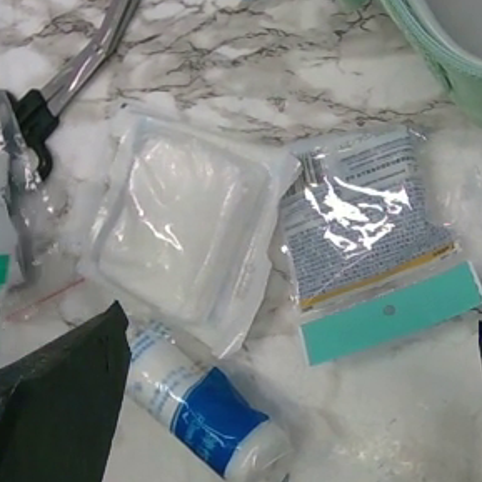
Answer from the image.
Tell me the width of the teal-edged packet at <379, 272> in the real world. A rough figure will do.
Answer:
7 centimeters
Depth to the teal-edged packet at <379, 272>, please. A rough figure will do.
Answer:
27 centimeters
